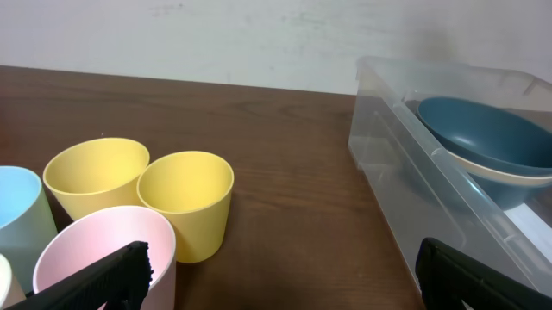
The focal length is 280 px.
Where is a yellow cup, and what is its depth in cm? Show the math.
Position in the image: (186, 181)
Endpoints: (168, 155), (222, 242)
Size in the image = sqrt((222 - 168)^2 + (242 - 155)^2) = 102 px
True size: about 9.7 cm
Depth = focal length * true size / size in the image = 280 * 9.7 / 102 = 26.6 cm
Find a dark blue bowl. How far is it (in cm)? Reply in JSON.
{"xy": [492, 137], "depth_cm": 39.8}
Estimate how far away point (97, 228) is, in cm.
19.8
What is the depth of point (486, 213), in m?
0.165
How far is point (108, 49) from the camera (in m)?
0.552
